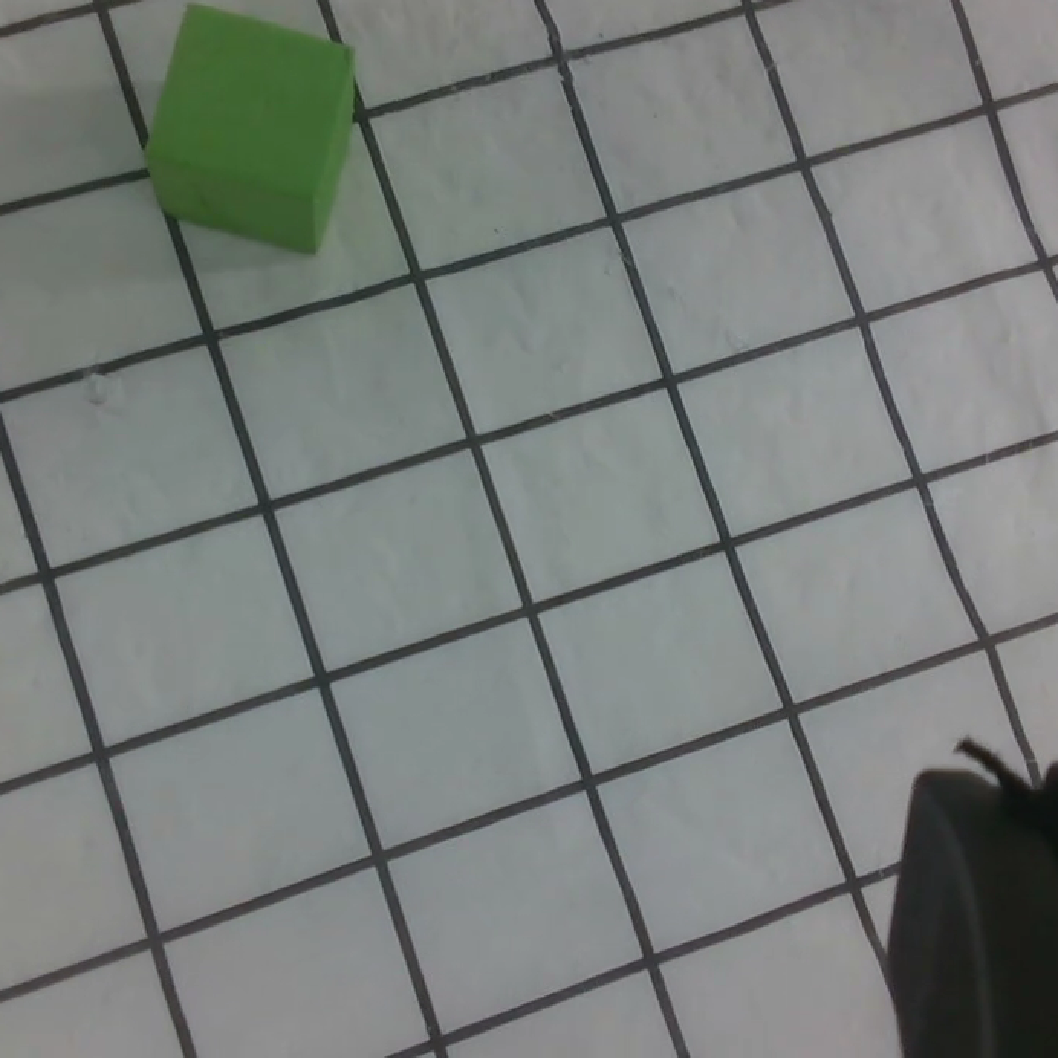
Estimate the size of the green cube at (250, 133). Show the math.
True span ≈ 4.5 cm
Opposite edges: (224, 230), (280, 27)
Apparent span = √((280 - 224)² + (230 - 27)²) = 211 px
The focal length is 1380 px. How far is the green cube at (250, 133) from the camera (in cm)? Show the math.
Depth = focal length × true span / apparent span = 1380 × 4.5 / 211 = 29.4 cm
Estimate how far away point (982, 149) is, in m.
0.338
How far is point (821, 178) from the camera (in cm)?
33.2
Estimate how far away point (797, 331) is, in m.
0.325
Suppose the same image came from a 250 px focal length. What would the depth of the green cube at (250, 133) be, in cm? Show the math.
Depth = focal length × true span / apparent span = 250 × 4.5 / 211 = 5.3 cm
